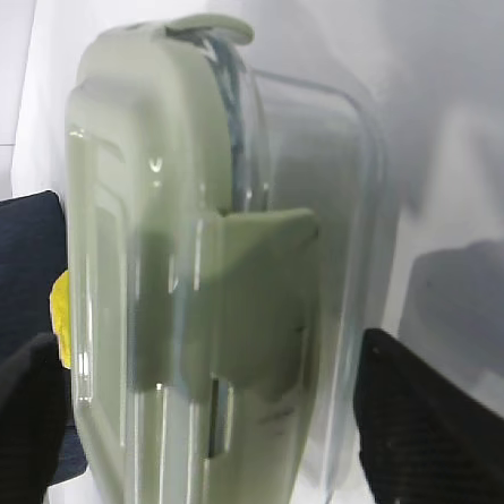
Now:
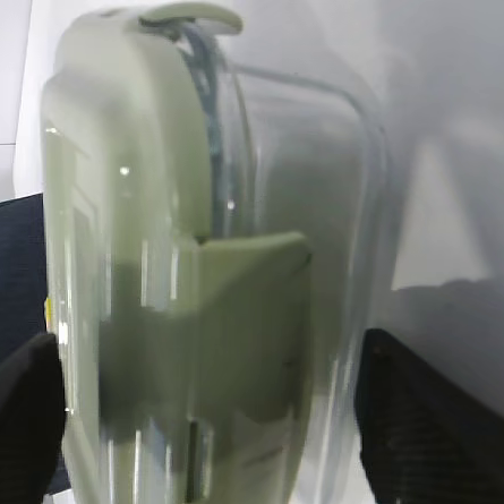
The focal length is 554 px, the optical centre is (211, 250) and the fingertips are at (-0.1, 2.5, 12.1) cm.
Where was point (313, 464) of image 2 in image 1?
[318, 444]
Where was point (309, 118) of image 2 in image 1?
[314, 116]
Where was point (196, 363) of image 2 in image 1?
[221, 320]
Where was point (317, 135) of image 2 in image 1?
[321, 131]
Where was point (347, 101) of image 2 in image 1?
[347, 101]
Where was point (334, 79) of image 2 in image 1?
[336, 83]
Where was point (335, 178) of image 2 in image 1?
[337, 170]
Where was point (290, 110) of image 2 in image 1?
[297, 109]
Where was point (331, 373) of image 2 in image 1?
[333, 360]
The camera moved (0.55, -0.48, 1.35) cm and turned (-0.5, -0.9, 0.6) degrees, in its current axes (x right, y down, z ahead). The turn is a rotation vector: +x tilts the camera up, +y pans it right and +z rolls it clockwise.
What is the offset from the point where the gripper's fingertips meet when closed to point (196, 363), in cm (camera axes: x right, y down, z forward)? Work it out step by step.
Match in image 1: (221, 320)
Lens distortion: small
With the camera's turn undone = (221, 320) rotated by (0.5, 0.9, -0.6) degrees = (230, 315)
Disparity in y = 315 − 363 = -48 px
Pixels from centre = 315 − 250 = 65 px
Depth = (focal length × move down − pixels from centre × move ahead) ÷ disparity = (554 × (-0.48) − 65 × 1.35) ÷ (-48) = (-265.92 − 87.75) ÷ (-48) = -353.67 ÷ (-48) = 7.4 cm
Right of the camera = (x − centre x) × depth ÷ focal length = (196 − 211) × 7.4 ÷ 554 = -0.2 cm
Down from the camera = (y − centre y) × depth ÷ focal length = (363 − 250) × 7.4 ÷ 554 = 1.5 cm
From the fingertips = (right, down, depth) − fingertips = (-0.2, 1.5, 7.4) − (-0.1, 2.5, 12.1) = (-0.1, -1.0, -4.7) cm
Would the fingertips close on that exact spot? no
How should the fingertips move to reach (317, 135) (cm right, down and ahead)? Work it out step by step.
Match in image 1: (321, 131)
Lens distortion: small, but the shift is too small to rely on once the turn is undone
Depth ≈ 13.5 cm
Right of the camera = (x − centre x) × depth ÷ focal length = (317 − 211) × 13.5 ÷ 554 = 2.6 cm
Down from the camera = (y − centre y) × depth ÷ focal length = (135 − 250) × 13.5 ÷ 554 = -2.8 cm
From the fingertips = (right, down, depth) − fingertips = (2.6, -2.8, 13.5) − (-0.1, 2.5, 12.1) = (2.7, -5.3, 1.4) cm
Would the fingertips close on that exact spot? no
